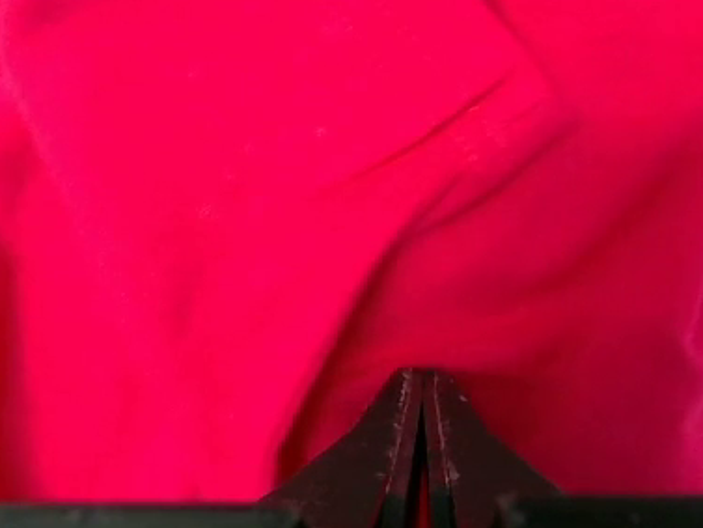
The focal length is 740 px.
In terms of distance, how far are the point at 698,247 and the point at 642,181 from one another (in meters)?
0.017

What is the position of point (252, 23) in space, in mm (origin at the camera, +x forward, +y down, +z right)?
(155, -49, -20)

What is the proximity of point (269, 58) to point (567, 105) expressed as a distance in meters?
0.061

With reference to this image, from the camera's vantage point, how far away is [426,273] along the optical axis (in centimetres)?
14.5

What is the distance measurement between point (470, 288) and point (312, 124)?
0.046 metres

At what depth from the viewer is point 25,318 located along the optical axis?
0.539 feet

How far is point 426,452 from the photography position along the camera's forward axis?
103 millimetres

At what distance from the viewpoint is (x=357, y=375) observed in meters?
0.147

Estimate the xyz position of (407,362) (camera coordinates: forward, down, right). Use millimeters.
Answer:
(145, 20, 11)

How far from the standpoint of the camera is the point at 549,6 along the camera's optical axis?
145 millimetres

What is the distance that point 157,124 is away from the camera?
0.154 meters

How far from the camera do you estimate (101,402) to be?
15.8 centimetres

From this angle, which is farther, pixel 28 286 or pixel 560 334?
pixel 28 286

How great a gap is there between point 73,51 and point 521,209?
96 mm

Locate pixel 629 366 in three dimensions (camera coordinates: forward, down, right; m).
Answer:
(0.137, 0.020, 0.054)

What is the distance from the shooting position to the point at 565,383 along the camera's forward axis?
139 millimetres

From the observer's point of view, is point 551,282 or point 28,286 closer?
point 551,282

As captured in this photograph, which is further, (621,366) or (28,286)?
(28,286)

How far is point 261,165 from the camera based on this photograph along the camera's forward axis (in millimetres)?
151

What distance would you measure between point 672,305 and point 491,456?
0.064 metres

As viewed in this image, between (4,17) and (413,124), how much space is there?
0.285 ft
